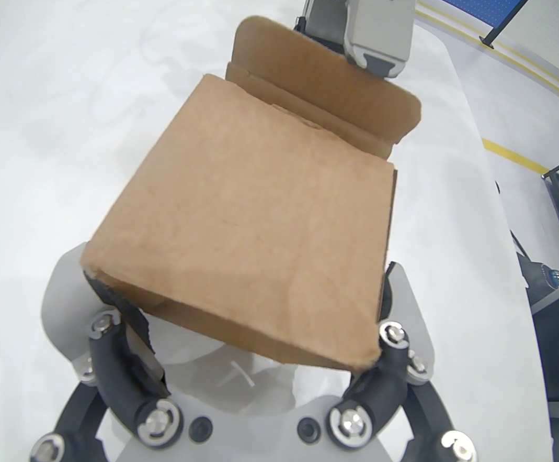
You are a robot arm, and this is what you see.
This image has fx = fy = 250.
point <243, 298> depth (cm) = 7
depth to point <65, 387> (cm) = 9
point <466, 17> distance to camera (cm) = 254
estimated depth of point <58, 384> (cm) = 9
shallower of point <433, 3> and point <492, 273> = point <492, 273>
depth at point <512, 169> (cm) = 150
